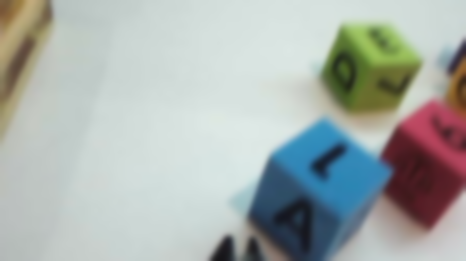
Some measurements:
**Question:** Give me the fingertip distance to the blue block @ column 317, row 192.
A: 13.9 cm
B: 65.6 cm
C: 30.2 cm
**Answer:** A

